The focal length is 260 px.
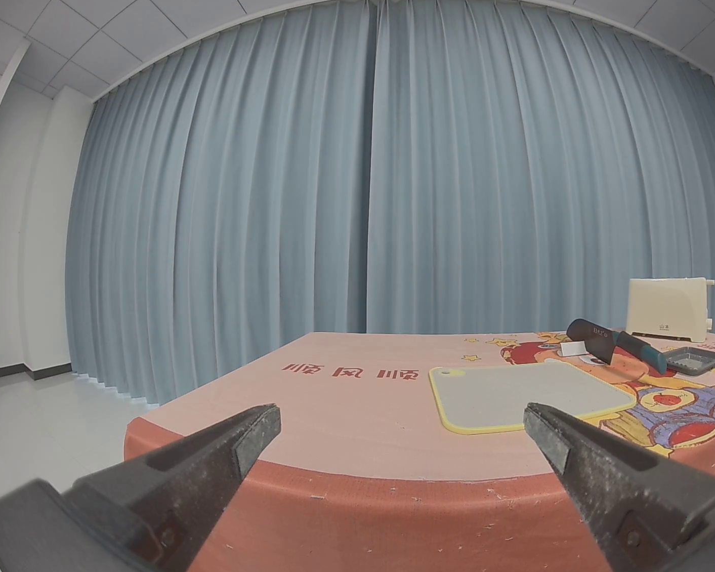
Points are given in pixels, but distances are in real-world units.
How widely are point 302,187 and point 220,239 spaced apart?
1.677ft

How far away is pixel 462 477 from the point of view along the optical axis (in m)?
0.162

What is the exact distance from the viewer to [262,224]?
1288 millimetres

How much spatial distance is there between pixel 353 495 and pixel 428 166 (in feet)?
4.022

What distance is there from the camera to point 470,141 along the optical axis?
1.065m

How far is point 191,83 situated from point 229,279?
150.9 cm

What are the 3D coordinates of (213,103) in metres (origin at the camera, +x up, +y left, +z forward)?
(1.151, 0.958, 1.376)

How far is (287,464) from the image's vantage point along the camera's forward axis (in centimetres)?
19.2

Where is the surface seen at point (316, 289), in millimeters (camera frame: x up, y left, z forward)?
(-15, 192, 1218)

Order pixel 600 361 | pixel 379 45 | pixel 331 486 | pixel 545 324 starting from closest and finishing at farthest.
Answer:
pixel 331 486 < pixel 600 361 < pixel 545 324 < pixel 379 45

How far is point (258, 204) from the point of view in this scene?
4.229 feet

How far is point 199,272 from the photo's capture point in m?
1.325

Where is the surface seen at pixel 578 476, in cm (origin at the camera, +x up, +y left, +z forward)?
(-6.0, -6.5, 5.2)

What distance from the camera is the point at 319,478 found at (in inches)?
6.99

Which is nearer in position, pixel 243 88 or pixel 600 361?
pixel 600 361

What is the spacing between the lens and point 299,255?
124.1 cm

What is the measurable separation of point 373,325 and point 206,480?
1.107 meters

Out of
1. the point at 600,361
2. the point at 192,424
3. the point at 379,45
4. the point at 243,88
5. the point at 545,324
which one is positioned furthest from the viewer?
the point at 243,88

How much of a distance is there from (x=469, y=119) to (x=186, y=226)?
1.604 metres

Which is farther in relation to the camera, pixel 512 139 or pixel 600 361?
pixel 512 139

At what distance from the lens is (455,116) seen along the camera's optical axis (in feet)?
3.514

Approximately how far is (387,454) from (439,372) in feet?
0.713

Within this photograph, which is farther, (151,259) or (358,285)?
(151,259)
